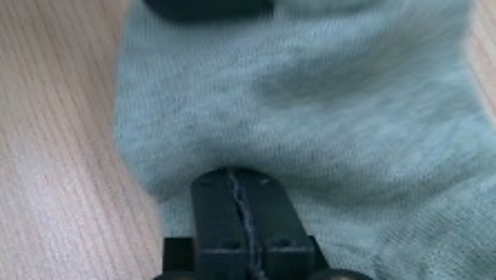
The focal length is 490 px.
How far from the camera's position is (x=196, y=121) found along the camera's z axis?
0.290 feet

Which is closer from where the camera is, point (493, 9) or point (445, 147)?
point (445, 147)

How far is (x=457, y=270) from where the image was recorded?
3.69 inches

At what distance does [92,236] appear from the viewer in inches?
4.48

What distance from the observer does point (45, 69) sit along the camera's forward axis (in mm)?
129

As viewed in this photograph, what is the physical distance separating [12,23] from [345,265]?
11.1 centimetres

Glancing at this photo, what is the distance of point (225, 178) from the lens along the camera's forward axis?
9.2cm

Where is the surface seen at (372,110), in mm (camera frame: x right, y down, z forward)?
(28, -7, 115)

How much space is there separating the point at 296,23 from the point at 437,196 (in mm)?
44

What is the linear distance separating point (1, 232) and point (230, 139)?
0.067 metres

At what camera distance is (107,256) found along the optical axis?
11.2 cm

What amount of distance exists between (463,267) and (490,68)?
0.062 metres

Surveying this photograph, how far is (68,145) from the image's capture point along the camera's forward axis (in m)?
0.122

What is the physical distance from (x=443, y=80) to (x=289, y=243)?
5.4 cm

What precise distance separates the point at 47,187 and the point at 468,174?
0.313 ft

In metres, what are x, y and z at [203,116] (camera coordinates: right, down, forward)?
(-0.008, -0.004, 0.089)

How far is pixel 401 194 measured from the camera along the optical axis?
98mm

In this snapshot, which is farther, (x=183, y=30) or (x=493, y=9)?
(x=493, y=9)

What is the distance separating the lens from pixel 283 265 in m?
0.071

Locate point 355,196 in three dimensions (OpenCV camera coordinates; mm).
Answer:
(21, 11, 98)

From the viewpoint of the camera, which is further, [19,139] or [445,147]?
[19,139]
